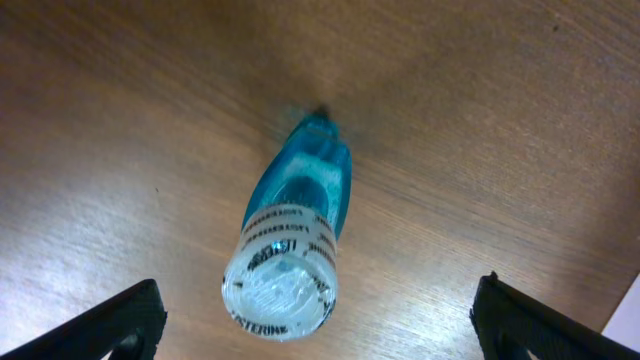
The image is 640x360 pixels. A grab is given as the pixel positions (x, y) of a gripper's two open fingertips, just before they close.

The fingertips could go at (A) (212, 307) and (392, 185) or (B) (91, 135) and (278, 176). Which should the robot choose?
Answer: A

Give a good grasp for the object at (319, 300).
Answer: [[212, 226], [364, 256]]

